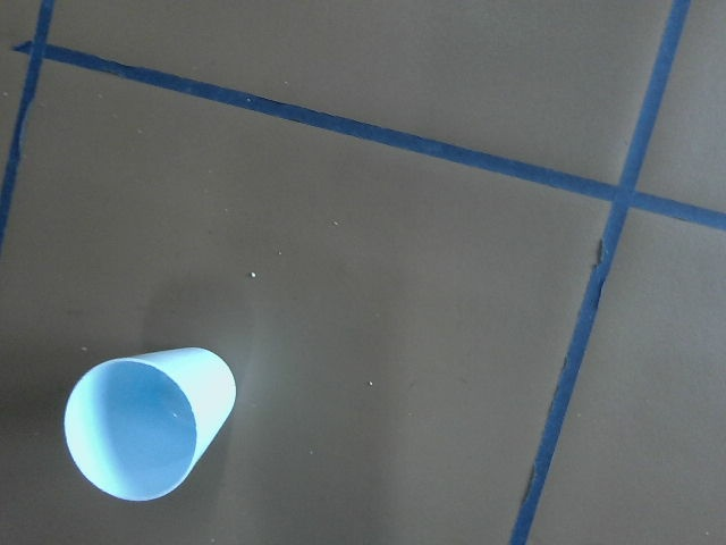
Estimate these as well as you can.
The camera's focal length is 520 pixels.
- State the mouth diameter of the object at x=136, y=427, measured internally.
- 72 millimetres
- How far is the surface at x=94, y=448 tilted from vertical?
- 10 degrees
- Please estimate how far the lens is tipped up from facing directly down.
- 7 degrees
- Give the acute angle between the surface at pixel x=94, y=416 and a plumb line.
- 6 degrees
